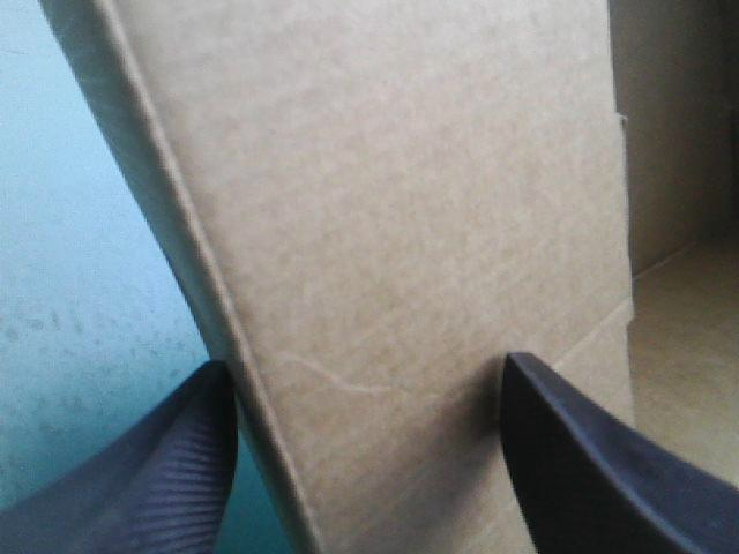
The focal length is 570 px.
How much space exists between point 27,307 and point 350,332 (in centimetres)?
26.3

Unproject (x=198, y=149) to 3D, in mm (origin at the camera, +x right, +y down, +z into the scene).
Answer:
(-22, -13, 76)

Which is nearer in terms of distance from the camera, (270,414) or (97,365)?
(270,414)

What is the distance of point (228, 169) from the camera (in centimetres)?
7.9

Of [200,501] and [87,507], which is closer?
[87,507]

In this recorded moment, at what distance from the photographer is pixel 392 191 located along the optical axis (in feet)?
0.321

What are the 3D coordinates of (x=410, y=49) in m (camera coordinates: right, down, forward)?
(0.008, -0.034, 0.096)

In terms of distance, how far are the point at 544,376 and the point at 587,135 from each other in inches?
2.34

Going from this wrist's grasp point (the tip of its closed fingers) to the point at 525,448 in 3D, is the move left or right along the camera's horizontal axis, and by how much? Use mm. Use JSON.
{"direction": "right", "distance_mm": 28}

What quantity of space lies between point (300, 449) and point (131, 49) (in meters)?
0.065

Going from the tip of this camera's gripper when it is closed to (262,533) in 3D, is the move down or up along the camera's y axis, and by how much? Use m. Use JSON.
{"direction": "down", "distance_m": 0.114}

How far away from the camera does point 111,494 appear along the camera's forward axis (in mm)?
71

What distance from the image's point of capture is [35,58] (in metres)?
0.379

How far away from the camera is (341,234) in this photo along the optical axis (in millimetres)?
93

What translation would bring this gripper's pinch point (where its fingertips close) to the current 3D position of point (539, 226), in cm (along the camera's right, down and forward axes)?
(3.7, -3.6, 0.5)

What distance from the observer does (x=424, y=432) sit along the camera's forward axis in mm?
112

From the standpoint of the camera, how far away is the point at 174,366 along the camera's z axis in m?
0.319

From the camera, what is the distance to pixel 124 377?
303 millimetres

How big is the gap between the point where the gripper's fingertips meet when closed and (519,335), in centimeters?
3.5

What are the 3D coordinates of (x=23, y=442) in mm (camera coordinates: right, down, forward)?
(-157, 89, 265)

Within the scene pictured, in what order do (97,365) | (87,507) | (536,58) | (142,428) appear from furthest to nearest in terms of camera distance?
(97,365), (536,58), (142,428), (87,507)

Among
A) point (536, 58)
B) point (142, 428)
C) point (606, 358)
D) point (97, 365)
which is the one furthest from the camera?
point (97, 365)

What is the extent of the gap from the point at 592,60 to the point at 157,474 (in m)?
0.119

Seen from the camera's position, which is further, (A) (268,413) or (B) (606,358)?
(B) (606,358)

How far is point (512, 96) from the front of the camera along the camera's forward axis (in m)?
0.114
